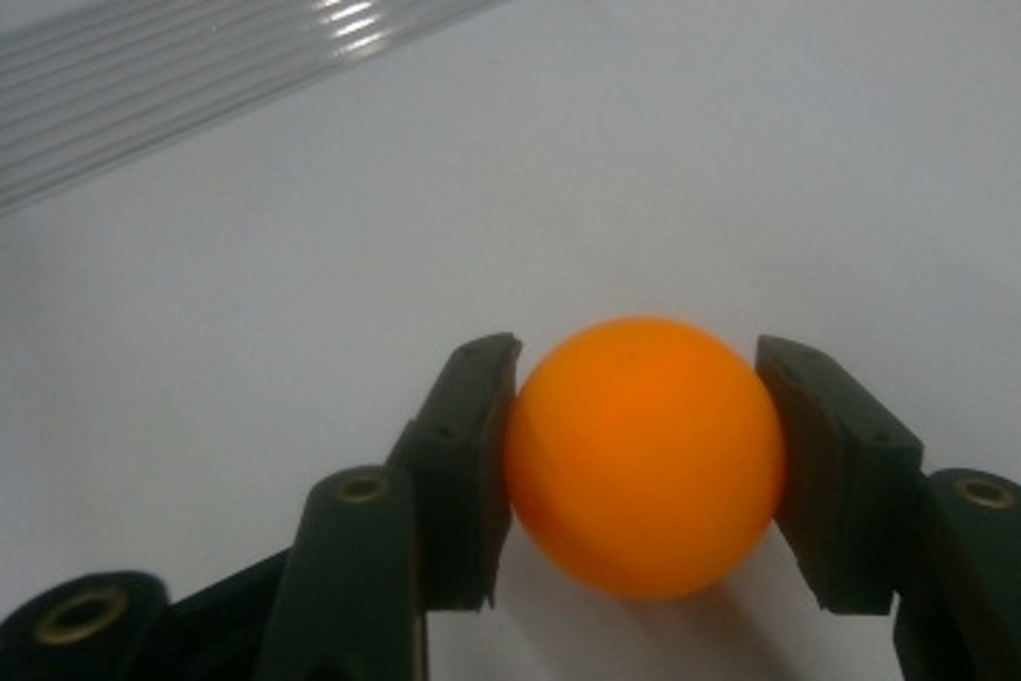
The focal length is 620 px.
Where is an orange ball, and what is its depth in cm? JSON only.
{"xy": [642, 452], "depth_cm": 6.9}
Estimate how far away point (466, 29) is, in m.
0.211
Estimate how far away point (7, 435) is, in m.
0.136
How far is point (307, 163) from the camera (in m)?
0.179
